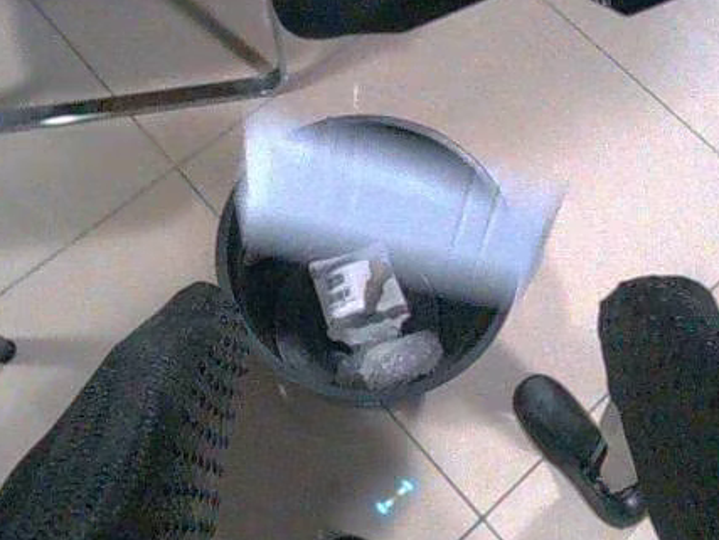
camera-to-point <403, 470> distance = 28 inches
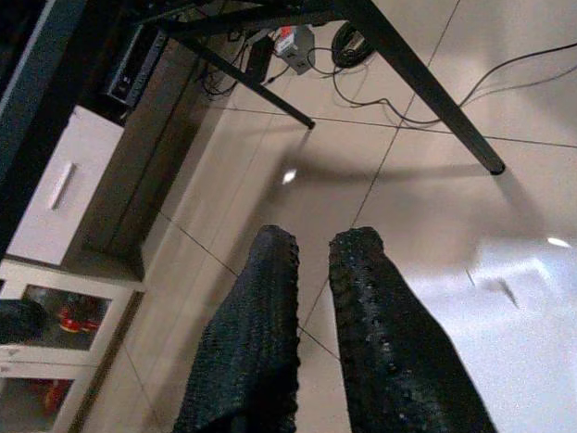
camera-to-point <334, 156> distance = 39 inches
